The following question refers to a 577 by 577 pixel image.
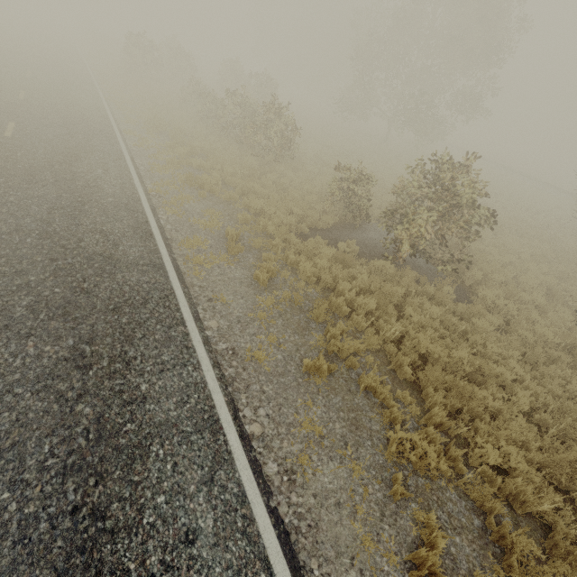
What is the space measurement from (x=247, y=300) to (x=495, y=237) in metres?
15.2

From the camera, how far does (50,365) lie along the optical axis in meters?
4.36

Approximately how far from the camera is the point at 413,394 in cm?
603

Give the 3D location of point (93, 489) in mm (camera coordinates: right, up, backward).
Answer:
(-2285, -2359, -3377)

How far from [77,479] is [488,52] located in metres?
33.6

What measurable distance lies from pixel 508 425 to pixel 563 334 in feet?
16.6

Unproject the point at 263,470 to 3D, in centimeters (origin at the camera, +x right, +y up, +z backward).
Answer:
(-36, -261, -414)

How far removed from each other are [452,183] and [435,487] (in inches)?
346

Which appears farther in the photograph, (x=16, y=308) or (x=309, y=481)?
(x=16, y=308)

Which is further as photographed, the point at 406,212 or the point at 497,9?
the point at 497,9

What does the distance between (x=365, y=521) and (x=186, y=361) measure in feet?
11.9

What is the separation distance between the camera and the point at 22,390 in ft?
13.1

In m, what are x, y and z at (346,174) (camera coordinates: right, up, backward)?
(2.35, 4.60, -11.65)

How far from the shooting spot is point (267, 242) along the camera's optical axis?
931cm

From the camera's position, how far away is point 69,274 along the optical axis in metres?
5.88

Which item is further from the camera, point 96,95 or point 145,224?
point 96,95

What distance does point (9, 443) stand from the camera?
3.51 meters

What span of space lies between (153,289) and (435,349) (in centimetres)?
649

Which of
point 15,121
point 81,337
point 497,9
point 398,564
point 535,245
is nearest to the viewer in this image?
point 398,564

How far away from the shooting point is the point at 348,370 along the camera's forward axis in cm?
598

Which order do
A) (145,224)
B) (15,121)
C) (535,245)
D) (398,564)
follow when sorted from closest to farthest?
(398,564) → (145,224) → (15,121) → (535,245)
